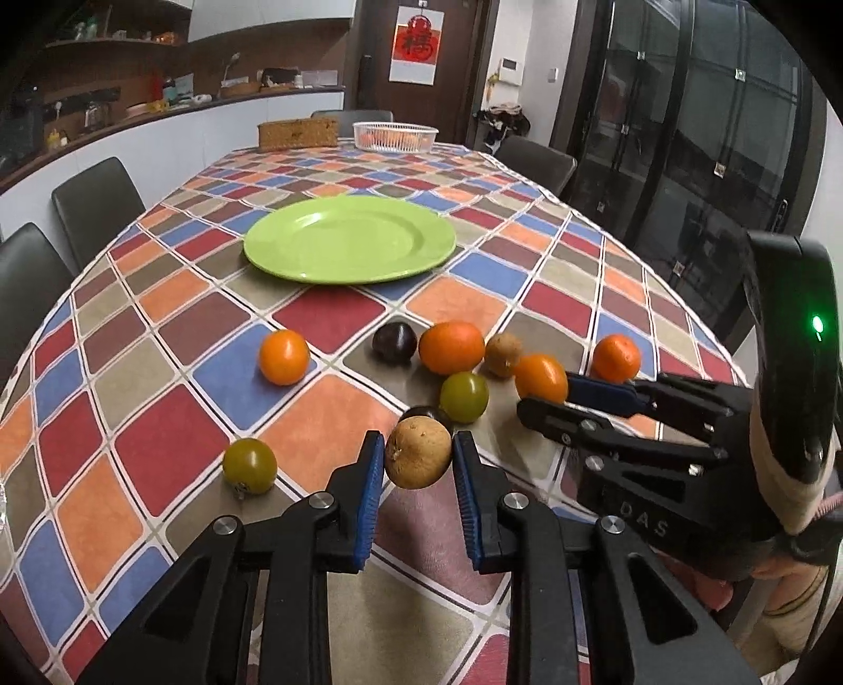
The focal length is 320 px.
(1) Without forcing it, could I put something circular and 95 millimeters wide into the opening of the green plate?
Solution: Yes.
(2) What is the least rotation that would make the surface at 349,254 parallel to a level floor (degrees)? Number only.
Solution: 1
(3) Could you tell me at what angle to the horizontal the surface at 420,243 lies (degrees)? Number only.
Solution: 23
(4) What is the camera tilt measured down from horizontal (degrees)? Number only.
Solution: 42
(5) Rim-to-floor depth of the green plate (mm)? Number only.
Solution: 15
